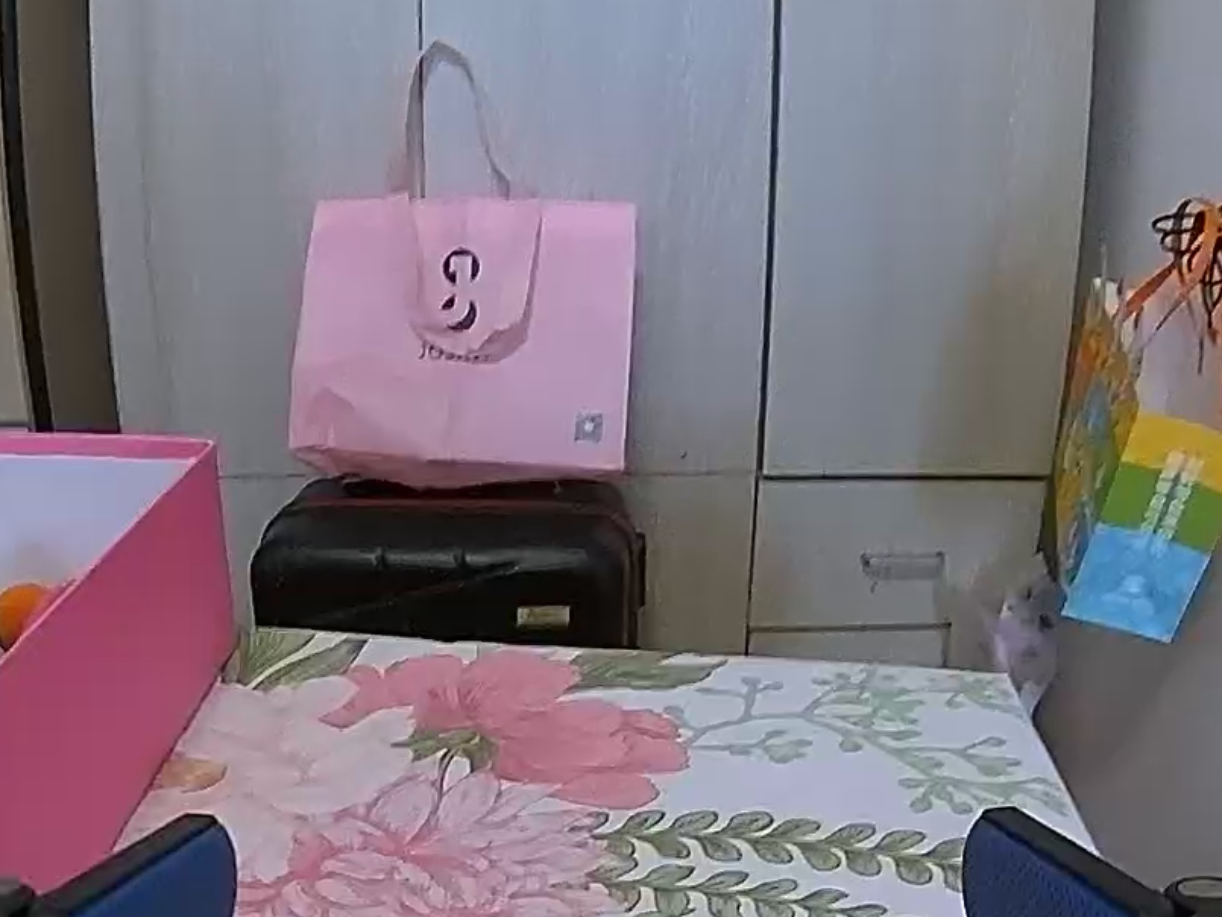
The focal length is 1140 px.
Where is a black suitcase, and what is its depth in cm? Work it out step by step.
Location: (498, 564)
Edges: (256, 548), (644, 566)
Size in the image = √((644 - 256)² + (566 - 548)²) = 388 px
Actual size ≈ 35.7 cm
Depth = focal length × actual size / size in the image = 1140 × 35.7 / 388 = 104.9 cm
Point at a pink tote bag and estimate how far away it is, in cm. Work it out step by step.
Location: (465, 330)
Edges: (306, 257), (635, 275)
Size in the image = √((635 - 306)² + (275 - 257)²) = 329 px
Actual size ≈ 31.1 cm
Depth = focal length × actual size / size in the image = 1140 × 31.1 / 329 = 107.8 cm
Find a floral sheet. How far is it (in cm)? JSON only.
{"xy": [548, 893], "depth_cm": 40.1}
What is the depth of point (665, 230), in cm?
109.2
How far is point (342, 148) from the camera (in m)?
1.044
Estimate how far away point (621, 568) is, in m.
1.021
